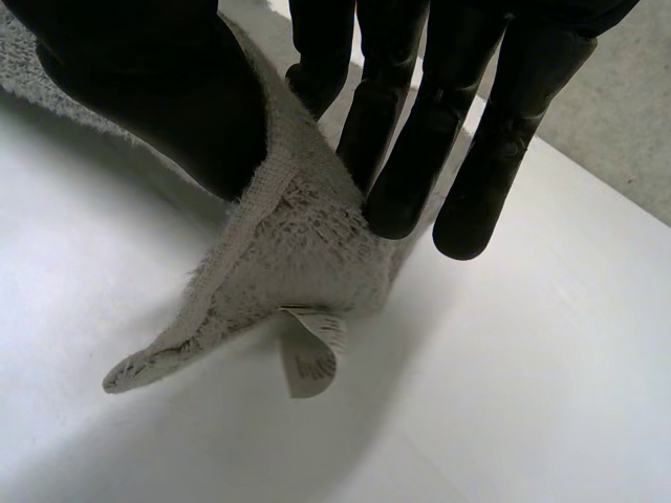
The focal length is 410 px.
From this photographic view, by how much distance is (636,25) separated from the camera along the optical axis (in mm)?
481

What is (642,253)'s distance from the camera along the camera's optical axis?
1.340 ft

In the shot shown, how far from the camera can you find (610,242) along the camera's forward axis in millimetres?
395

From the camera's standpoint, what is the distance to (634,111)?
0.51 meters

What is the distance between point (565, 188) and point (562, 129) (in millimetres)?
151

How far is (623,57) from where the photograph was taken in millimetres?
497

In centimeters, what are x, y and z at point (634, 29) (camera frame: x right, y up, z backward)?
(35.7, 25.7, -48.3)

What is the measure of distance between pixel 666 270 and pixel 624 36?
29.1cm

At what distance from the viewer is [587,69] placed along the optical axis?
521 millimetres

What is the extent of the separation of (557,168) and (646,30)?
0.18 metres

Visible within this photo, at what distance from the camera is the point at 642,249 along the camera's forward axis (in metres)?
0.42

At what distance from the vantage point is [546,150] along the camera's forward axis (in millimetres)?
529

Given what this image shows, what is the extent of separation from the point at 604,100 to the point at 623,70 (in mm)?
36

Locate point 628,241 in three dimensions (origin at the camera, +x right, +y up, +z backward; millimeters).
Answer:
(304, 7, -419)

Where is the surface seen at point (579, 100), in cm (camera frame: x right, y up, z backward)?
(32.5, 19.5, -53.7)

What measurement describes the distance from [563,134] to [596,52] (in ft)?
0.34

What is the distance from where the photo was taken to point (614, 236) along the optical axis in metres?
0.41
